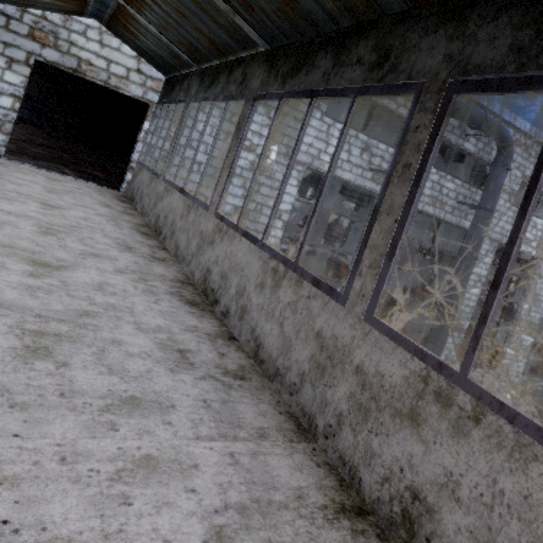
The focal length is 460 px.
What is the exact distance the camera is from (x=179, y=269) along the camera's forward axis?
602cm

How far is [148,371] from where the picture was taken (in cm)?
316

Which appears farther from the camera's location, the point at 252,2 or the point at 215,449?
the point at 252,2

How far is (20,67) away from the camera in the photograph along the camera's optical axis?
9735mm

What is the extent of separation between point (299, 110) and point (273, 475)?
11.2 metres

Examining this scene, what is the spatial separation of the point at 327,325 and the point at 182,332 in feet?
4.62

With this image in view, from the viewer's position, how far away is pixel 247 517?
85.3 inches

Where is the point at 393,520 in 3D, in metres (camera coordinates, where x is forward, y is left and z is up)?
(2.31, -0.60, -1.17)

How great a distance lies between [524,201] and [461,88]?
87 cm

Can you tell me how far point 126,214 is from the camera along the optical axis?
8.63 metres

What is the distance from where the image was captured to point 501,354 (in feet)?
63.0

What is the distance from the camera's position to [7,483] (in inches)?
77.9

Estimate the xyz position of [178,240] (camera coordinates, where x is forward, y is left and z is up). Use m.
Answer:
(6.58, 1.25, 0.47)

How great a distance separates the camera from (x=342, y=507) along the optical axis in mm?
2423

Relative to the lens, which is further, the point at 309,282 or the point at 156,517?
the point at 309,282

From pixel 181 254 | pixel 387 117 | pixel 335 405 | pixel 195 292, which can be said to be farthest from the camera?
pixel 387 117

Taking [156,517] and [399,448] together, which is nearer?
[156,517]

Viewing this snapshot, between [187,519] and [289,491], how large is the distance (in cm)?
57

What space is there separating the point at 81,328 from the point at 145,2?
5447mm

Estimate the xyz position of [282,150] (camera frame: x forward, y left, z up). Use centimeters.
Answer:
(1245, -33, 336)

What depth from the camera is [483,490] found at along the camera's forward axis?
1.92 meters

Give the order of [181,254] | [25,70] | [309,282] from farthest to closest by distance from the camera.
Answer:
1. [25,70]
2. [181,254]
3. [309,282]

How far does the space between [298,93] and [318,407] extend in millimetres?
2880
